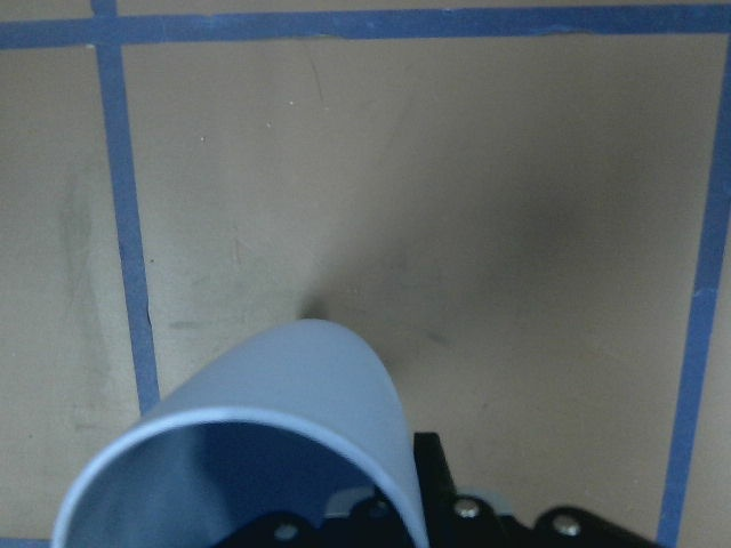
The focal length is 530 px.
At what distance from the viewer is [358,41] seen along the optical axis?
198 mm

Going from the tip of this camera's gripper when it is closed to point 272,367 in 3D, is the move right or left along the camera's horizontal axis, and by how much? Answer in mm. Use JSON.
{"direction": "left", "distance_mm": 39}

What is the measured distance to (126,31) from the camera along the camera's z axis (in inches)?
7.92

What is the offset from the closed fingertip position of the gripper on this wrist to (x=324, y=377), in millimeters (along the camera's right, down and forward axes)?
(-24, -29, -10)

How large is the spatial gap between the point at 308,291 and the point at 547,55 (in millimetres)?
130

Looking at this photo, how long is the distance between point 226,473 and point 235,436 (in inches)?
0.48

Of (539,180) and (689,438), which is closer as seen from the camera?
(539,180)

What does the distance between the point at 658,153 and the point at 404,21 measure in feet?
0.355

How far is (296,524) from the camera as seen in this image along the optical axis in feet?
0.350

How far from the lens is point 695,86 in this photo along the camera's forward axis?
196 millimetres

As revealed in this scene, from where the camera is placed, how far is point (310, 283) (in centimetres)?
22.3

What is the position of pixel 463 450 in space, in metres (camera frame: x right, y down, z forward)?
(0.043, 0.079, 0.239)

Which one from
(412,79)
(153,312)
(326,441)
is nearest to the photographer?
(326,441)

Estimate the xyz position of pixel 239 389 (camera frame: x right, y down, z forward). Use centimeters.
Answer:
(-3.2, 2.9, 13.3)

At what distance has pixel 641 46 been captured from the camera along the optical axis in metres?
0.193

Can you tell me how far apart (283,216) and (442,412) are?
110 mm

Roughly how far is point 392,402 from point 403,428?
0.67 inches

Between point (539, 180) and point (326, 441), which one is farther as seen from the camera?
point (539, 180)

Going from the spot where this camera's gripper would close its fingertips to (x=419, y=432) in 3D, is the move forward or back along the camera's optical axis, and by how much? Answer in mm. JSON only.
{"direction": "forward", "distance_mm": 77}

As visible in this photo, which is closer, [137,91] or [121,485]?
[121,485]

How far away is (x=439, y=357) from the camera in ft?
0.748

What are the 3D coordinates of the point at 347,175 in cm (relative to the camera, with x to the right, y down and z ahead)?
(-0.8, -3.9, 21.1)

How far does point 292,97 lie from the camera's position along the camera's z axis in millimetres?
204

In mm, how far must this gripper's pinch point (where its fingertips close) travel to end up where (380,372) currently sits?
46

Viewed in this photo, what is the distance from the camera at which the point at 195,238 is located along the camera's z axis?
220 mm

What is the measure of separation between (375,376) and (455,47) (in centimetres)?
12.4

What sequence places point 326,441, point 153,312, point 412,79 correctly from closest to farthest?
point 326,441 < point 412,79 < point 153,312
